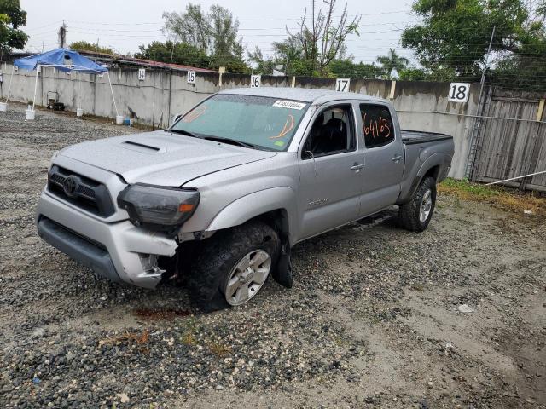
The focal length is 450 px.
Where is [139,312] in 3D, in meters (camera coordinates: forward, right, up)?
(3.44, -1.03, -0.83)

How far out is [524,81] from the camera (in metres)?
10.2

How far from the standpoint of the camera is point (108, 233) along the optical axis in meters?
2.97

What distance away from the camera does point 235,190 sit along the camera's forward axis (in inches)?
127

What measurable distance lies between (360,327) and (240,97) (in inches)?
99.2

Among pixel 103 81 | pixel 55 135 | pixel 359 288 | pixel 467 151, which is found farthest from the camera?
pixel 103 81

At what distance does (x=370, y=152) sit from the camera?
15.5ft

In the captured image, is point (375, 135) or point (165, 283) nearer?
point (165, 283)

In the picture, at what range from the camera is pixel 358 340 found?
3.41 m

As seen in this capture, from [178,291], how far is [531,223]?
20.5 feet

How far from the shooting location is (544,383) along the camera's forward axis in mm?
3127

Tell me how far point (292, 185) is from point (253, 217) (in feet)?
1.46

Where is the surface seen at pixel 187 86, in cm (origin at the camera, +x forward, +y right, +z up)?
(1568, -302, 416)

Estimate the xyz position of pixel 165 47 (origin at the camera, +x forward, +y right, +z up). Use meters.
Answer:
(37.94, -9.12, 13.41)

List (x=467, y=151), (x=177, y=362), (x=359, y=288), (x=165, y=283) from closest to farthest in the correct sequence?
1. (x=177, y=362)
2. (x=165, y=283)
3. (x=359, y=288)
4. (x=467, y=151)

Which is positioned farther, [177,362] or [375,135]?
[375,135]

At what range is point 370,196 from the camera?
4.88 m

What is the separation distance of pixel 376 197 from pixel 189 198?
2.68 meters

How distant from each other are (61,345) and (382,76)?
22.2 meters

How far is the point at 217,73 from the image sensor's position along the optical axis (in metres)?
14.9

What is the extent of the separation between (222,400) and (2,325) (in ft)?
5.57

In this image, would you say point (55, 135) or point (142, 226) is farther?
point (55, 135)

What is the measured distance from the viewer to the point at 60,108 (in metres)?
21.5
